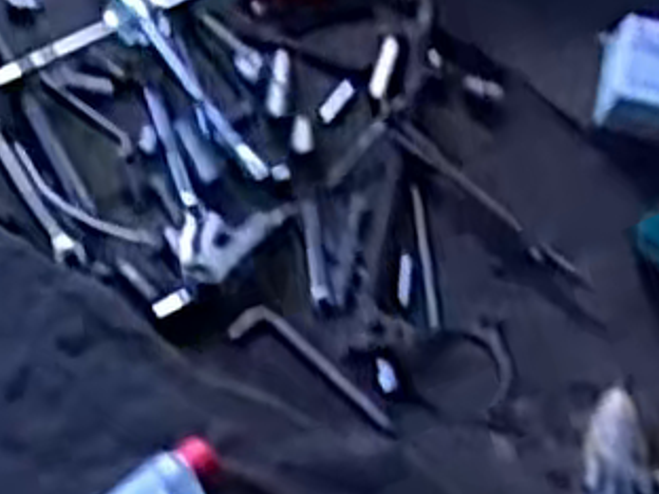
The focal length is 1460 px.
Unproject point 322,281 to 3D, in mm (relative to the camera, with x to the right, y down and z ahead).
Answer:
(-9, 37, 1547)

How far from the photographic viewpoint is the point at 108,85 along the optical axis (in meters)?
1.59

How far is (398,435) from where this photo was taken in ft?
4.91

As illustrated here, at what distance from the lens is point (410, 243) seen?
5.186ft

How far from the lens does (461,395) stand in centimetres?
151.7

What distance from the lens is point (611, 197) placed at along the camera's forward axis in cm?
167.6

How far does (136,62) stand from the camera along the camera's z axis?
160.7 cm

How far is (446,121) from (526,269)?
0.20 metres

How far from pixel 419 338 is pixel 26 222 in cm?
42.9

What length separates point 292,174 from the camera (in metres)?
1.58

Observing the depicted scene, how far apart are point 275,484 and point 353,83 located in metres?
0.48

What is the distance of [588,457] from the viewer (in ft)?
4.85

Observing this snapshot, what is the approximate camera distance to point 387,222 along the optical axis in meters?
1.58

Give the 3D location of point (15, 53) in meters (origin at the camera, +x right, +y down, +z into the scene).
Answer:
(-0.345, -0.215, 1.589)

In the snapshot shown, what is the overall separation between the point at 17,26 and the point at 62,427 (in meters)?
0.47

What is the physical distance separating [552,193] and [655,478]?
36.5 cm

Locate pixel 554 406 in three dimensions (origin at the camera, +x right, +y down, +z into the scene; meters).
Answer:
(0.225, 0.163, 1.526)

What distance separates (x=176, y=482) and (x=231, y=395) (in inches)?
6.41
